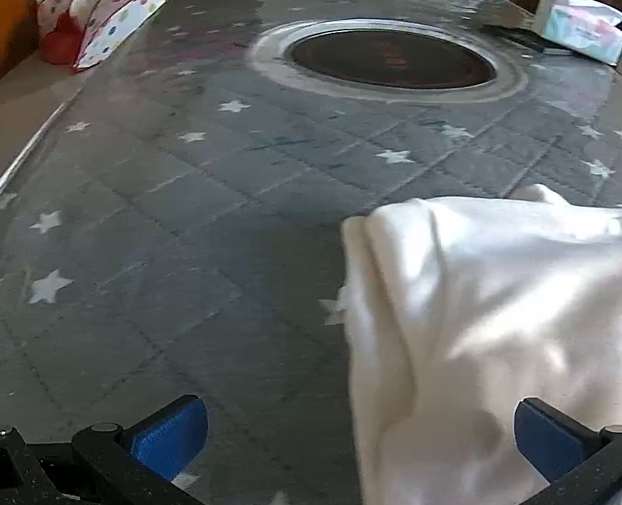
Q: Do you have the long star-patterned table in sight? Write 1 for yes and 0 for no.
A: 1
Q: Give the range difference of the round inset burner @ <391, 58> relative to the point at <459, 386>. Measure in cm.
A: 34.4
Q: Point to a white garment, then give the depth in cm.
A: <552, 322>, 17.8 centimeters
